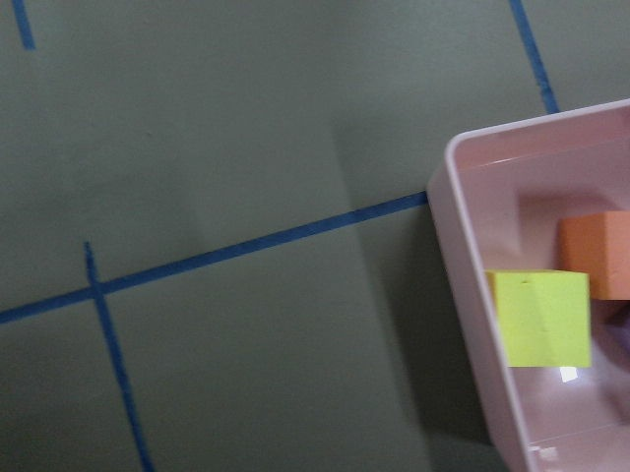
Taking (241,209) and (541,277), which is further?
(241,209)

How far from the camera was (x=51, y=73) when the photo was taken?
15.00 inches

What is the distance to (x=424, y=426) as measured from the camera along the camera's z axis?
36.4cm

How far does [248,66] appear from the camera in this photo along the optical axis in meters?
0.378

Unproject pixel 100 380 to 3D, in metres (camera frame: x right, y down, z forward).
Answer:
(-0.174, 0.115, 0.372)

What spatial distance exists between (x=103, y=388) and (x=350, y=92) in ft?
1.032

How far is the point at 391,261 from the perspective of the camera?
0.369 m

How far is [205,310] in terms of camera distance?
1.221 ft

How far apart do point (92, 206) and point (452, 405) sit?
1.094 feet

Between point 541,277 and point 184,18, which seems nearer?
point 541,277

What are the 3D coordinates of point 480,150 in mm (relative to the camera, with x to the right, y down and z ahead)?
(113, -60, 312)

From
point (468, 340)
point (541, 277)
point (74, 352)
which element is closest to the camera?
point (541, 277)

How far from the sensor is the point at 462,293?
1.081 ft

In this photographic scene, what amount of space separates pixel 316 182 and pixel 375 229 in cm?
6.2

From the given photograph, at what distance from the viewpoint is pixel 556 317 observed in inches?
12.01

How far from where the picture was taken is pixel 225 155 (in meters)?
0.376

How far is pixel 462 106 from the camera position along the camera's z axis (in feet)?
1.224

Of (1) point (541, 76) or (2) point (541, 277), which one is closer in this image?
(2) point (541, 277)

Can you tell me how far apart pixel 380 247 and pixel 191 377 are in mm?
185

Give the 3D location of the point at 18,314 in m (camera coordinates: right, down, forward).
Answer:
(-0.244, 0.062, 0.375)

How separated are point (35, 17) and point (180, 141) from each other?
0.164m

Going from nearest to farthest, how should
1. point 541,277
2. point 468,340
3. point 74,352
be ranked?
point 541,277, point 468,340, point 74,352

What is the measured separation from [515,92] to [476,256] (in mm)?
178
